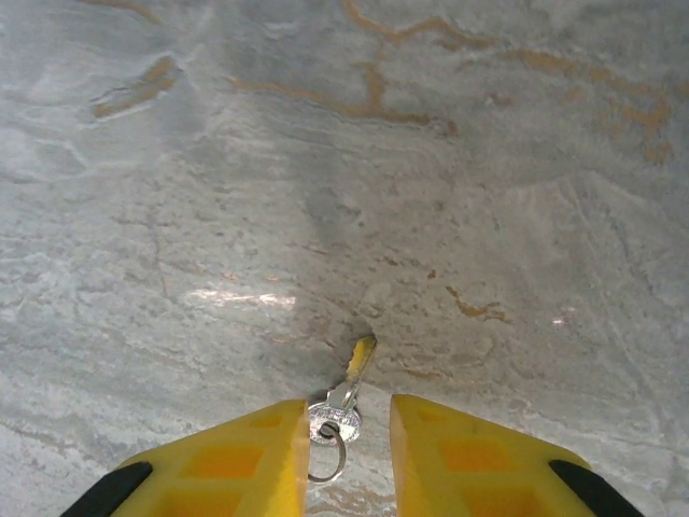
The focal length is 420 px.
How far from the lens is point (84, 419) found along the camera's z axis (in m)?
0.128

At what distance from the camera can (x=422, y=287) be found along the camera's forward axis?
95 mm

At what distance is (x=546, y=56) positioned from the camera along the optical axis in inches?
2.99

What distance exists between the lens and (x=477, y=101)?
0.080 metres

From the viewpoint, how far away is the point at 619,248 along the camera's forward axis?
0.084 m

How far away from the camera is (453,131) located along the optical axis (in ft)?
0.272

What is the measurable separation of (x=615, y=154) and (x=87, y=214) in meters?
0.119

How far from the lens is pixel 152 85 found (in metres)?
0.091

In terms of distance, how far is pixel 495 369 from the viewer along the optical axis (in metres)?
0.098

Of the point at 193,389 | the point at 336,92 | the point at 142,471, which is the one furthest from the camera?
the point at 193,389

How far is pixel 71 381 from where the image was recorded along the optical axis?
0.124 metres

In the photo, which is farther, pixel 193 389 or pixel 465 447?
pixel 193 389

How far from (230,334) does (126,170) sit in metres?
0.047

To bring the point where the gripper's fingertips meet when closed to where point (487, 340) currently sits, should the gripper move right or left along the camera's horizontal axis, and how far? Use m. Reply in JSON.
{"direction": "right", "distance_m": 0.031}

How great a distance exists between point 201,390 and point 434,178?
8.4 centimetres

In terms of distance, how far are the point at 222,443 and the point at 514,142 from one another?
7.7 centimetres

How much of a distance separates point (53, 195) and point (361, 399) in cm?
9.3

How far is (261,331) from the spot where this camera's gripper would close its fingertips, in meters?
0.031

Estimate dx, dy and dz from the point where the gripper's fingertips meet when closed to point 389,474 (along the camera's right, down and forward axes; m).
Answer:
(0.011, 0.023, 0.021)

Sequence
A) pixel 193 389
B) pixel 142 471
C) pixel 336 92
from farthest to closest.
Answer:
pixel 193 389 > pixel 336 92 > pixel 142 471

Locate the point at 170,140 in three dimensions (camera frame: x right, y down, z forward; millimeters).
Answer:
(-39, -27, 94)

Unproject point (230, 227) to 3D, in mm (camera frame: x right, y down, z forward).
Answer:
(-27, -7, 98)

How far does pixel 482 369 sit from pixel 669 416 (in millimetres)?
42

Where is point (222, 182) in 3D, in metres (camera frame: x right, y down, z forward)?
(-0.028, -0.017, 0.095)

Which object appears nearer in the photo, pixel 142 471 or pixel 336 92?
pixel 142 471

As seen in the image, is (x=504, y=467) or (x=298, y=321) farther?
(x=298, y=321)

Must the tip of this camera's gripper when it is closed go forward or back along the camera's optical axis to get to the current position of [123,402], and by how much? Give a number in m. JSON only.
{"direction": "forward", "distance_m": 0.030}
